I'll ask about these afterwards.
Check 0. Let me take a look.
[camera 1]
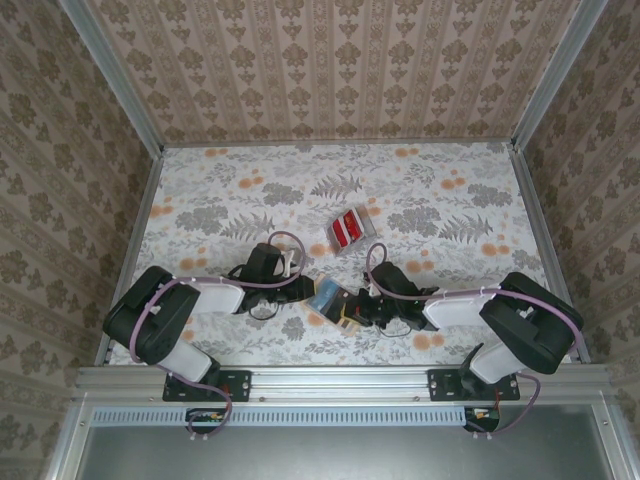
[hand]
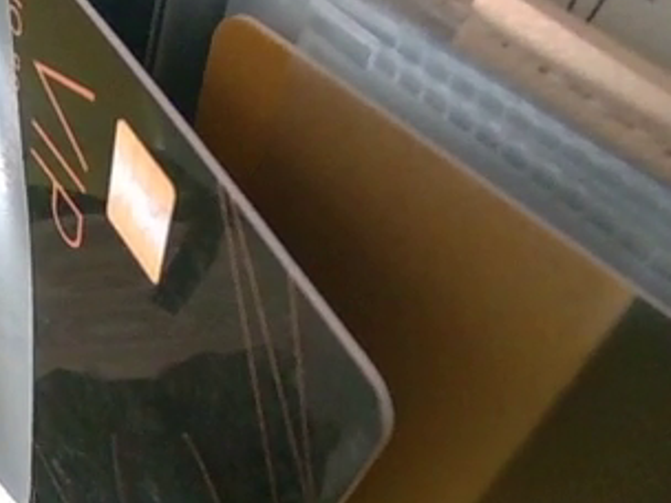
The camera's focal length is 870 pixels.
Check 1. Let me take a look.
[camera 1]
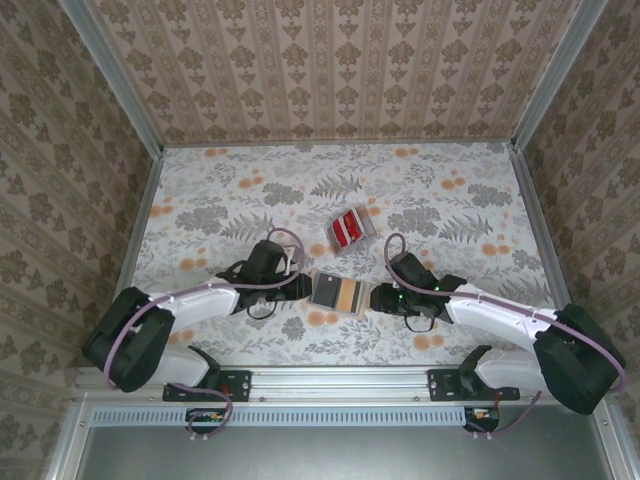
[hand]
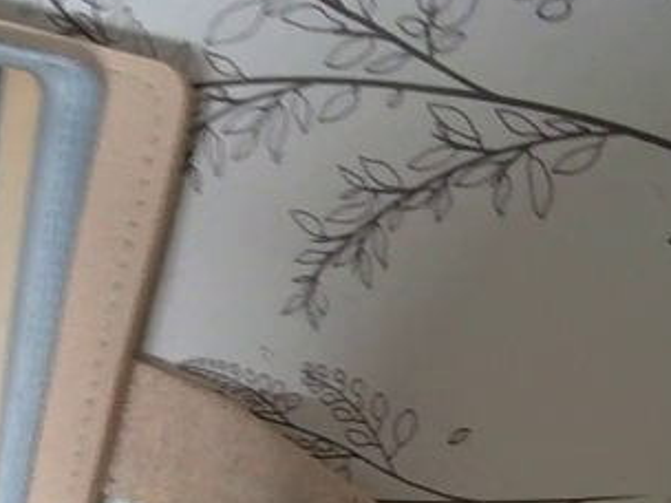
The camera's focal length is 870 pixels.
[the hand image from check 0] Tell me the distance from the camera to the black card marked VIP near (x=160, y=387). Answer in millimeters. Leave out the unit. 76
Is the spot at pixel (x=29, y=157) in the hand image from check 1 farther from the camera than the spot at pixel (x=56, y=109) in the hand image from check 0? Yes
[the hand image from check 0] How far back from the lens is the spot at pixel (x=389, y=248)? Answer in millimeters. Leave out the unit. 64
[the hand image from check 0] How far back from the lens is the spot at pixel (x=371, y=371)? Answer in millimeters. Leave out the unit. 57
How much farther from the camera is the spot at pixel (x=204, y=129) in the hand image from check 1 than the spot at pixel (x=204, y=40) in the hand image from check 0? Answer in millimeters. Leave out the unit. 46
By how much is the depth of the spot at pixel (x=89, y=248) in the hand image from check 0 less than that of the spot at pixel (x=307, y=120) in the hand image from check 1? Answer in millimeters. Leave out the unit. 37
